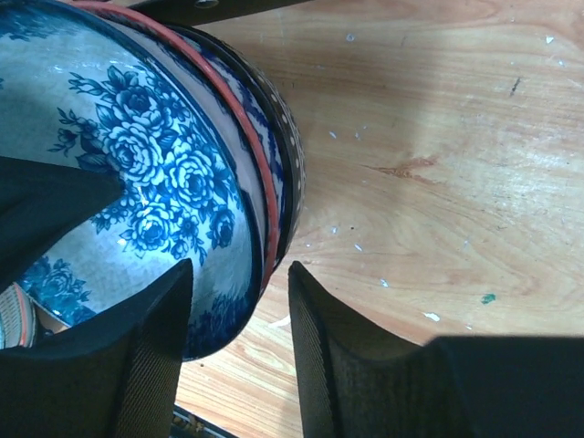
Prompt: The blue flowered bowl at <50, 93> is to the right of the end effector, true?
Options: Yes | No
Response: No

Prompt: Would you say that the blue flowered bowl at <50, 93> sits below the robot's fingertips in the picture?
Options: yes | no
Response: no

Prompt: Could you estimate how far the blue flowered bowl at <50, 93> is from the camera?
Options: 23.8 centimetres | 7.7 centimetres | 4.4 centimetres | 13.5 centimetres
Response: 13.5 centimetres

